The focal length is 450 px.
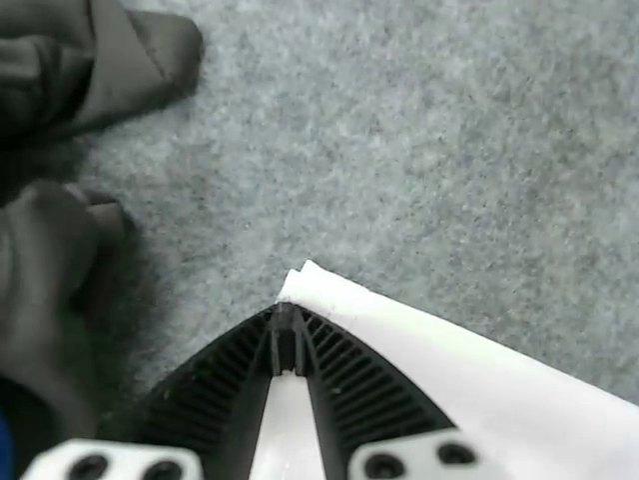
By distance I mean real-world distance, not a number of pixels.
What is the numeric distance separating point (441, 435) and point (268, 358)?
0.048 m

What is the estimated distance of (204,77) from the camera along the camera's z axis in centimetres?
11.6

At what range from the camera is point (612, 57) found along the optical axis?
124 millimetres

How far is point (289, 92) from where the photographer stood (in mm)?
118

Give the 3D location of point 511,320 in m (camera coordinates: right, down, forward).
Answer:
(0.058, 0.024, 0.131)

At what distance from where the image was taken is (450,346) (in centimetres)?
12.7

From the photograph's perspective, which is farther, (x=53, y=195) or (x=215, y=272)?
(x=215, y=272)

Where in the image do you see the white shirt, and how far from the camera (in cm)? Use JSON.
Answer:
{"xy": [480, 391], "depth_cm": 12.9}

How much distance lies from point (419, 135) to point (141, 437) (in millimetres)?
95

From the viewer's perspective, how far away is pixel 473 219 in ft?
0.413

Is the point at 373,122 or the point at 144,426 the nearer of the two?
the point at 144,426

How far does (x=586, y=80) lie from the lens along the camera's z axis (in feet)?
0.406

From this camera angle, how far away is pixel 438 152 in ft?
0.404

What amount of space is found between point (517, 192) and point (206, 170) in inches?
3.35

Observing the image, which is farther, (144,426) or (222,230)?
(222,230)

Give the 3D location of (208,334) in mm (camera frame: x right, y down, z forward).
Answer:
(-28, 27, 124)

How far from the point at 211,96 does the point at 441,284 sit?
8.0 cm

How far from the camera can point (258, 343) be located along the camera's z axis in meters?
0.109
